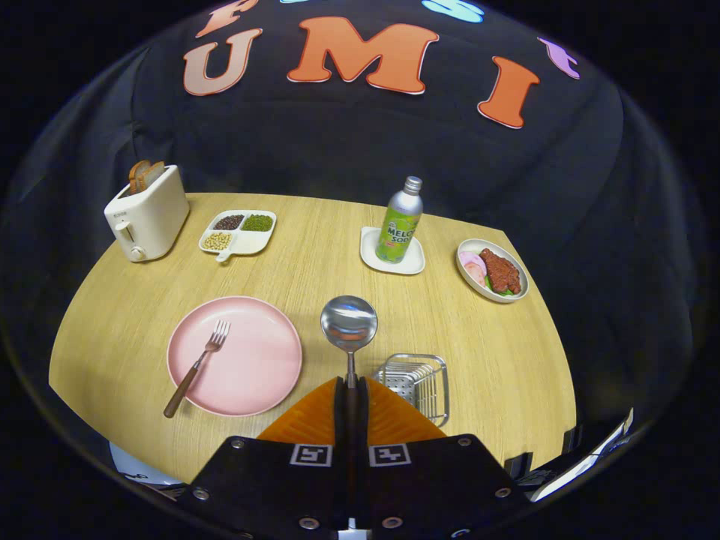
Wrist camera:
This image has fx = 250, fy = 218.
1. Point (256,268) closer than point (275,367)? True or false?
False.
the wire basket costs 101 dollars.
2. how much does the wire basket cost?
the wire basket costs 101 dollars.
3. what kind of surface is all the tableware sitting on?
it's all on a light wood-look table.
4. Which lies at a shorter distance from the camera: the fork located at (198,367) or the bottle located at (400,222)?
The fork.
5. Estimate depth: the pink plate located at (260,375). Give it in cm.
About 28.2 centimetres.
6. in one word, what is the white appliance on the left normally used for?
toasting
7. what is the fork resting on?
the fork is resting on the pink plate.
